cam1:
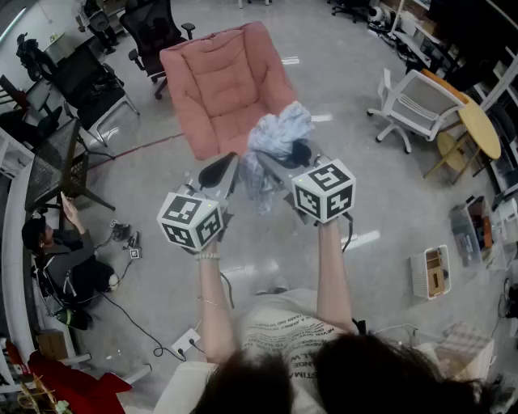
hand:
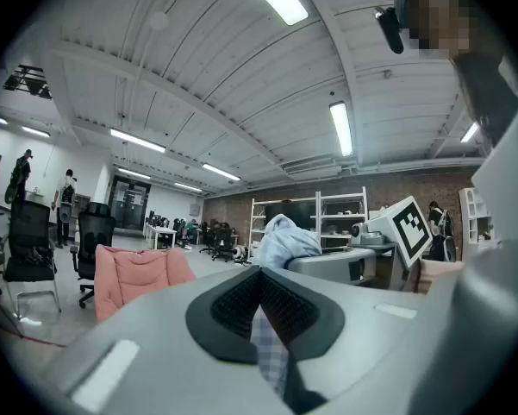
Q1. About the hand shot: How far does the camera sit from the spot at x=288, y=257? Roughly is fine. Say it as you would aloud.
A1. Thirteen centimetres

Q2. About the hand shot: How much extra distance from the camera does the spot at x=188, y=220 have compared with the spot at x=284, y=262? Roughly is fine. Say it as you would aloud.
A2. Four hundred sixty-three centimetres

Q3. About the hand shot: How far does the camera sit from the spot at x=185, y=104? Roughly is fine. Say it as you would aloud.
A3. One hundred forty-five centimetres

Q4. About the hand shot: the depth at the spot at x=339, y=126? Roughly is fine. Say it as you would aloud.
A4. One hundred forty-nine centimetres

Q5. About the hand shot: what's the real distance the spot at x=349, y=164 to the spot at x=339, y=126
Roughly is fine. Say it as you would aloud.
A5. One hundred sixty-six centimetres

